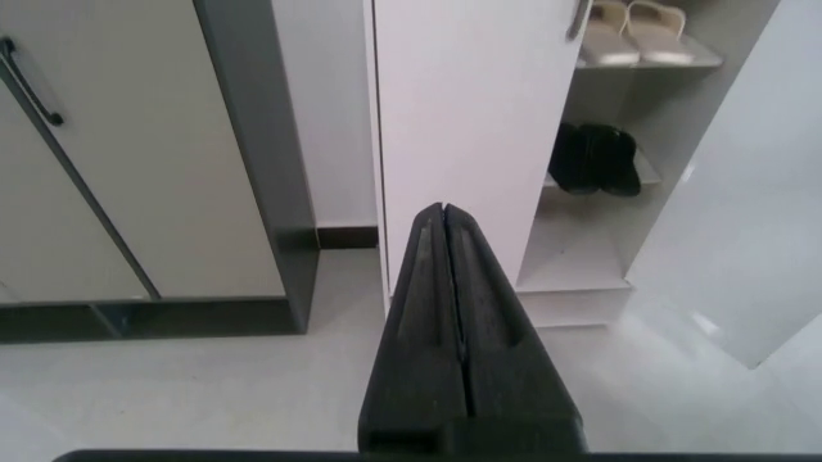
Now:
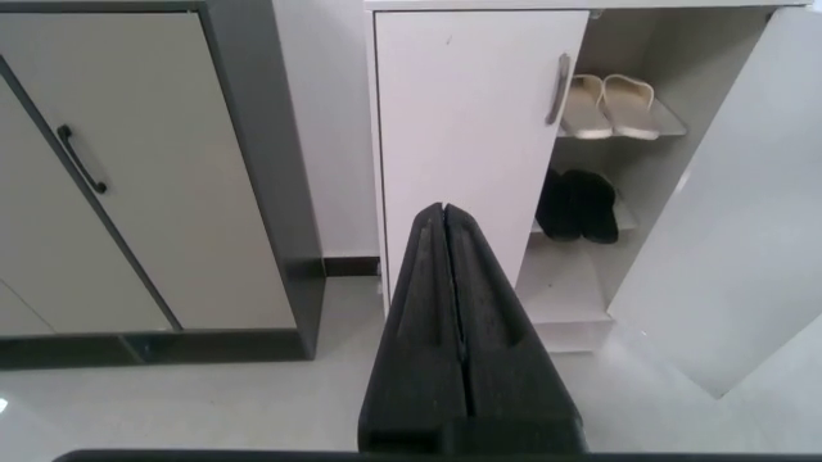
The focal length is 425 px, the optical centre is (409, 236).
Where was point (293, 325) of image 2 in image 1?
[283, 295]
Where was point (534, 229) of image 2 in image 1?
[547, 183]
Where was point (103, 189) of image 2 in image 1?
[59, 121]
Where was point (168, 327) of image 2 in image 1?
[145, 295]
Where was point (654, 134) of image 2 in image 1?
[688, 58]
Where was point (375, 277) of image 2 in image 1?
[373, 250]
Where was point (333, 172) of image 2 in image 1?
[326, 129]
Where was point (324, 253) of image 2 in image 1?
[318, 223]
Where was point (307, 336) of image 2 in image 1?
[299, 310]
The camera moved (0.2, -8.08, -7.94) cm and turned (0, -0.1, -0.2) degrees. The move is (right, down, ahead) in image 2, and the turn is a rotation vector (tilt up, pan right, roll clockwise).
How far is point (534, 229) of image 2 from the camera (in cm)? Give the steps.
Match in image 1: (547, 183)
Lens distortion: small
With the camera's turn undone = (547, 183) rotated by (0, 0.1, 0.2) degrees = (548, 183)
Shift in y = 183 - 229 = -46 px
Pixels from centre = 183 - 236 = -53 px
Depth = (focal length × move down - pixels from centre × move ahead) / shift = (425 × (-8.08) - (-53) × (-7.94)) / (-46) = (-3434 - 420.82) / (-46) = -3854.82 / (-46) = 83.8 cm
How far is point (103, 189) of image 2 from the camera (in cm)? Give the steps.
Match in image 1: (59, 121)
Lens distortion: small
With the camera's turn undone = (59, 121) rotated by (0, 0.1, 0.2) degrees = (61, 120)
Shift in y = 120 - 189 = -69 px
Pixels from centre = 120 - 236 = -116 px
Depth = (focal length × move down - pixels from centre × move ahead) / shift = (425 × (-8.08) - (-116) × (-7.94)) / (-69) = (-3434 - 921.04) / (-69) = -4355.04 / (-69) = 63.1 cm
